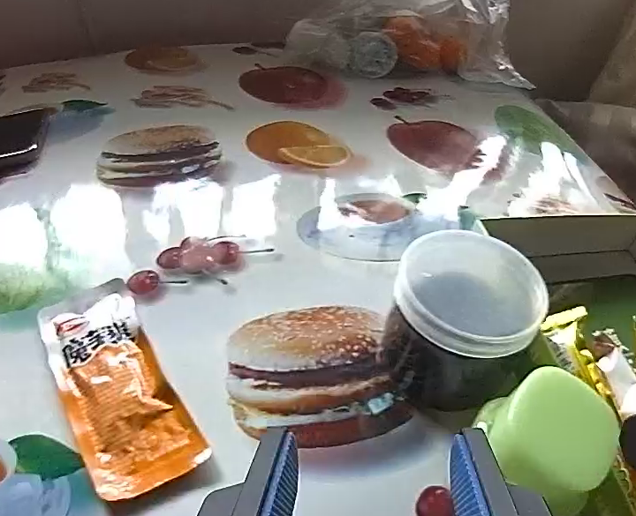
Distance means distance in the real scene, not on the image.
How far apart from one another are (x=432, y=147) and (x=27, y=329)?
32.5cm

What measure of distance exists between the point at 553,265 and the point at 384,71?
27.9 cm

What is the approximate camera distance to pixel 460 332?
0.691 feet

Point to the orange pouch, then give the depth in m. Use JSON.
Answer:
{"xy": [121, 389], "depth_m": 0.234}

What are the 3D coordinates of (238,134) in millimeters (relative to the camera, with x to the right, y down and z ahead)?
(-62, -96, 413)

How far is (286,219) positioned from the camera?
343 millimetres

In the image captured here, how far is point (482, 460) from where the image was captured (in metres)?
0.100

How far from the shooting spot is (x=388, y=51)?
50.6 cm

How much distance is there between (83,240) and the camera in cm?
31.4

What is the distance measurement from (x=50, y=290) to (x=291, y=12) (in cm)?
43.5

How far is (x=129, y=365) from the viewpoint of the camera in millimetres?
245

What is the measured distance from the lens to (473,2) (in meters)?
0.448

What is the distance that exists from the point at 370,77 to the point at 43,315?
1.251 ft

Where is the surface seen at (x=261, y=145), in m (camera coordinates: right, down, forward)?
(-0.043, -0.085, 0.404)

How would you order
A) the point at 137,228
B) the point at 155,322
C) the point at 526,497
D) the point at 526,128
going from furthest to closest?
the point at 526,128, the point at 137,228, the point at 155,322, the point at 526,497

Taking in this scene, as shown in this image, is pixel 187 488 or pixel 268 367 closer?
pixel 187 488

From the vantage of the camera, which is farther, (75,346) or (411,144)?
(411,144)

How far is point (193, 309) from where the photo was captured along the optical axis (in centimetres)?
28.4

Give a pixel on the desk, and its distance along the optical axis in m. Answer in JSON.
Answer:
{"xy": [107, 207], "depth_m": 0.337}
